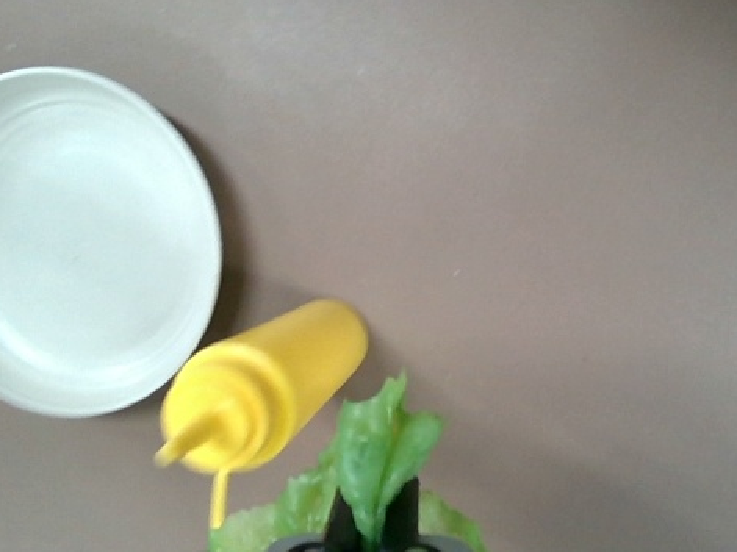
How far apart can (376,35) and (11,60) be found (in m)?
0.223

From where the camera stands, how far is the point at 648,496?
326 mm

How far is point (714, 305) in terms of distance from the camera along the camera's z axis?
0.309 meters

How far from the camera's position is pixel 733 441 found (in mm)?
313

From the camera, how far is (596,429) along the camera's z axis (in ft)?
1.077

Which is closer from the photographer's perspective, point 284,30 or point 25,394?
point 284,30

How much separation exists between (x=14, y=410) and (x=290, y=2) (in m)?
0.311

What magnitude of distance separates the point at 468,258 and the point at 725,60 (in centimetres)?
16.7

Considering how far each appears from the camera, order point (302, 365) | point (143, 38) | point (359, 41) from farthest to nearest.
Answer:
point (143, 38) > point (359, 41) > point (302, 365)

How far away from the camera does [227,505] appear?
1.257ft

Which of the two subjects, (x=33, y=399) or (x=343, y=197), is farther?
(x=33, y=399)

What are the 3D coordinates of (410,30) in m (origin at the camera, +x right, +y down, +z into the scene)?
(0.023, -0.133, 0.331)

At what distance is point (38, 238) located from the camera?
1.264 feet

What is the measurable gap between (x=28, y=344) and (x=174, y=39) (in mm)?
207

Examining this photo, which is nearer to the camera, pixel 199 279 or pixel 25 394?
pixel 199 279

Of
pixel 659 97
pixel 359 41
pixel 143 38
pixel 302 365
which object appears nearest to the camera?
pixel 302 365

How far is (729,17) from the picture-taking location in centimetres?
29.5

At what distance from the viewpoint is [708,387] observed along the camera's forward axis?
1.028 feet

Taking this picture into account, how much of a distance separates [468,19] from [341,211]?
12.5 centimetres

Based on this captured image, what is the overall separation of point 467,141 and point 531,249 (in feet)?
0.225

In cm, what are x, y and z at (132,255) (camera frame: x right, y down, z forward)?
(-14.0, -1.2, 37.3)

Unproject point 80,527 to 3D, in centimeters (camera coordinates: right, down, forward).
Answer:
(-18.8, 16.6, 40.8)

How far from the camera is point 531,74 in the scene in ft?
1.047
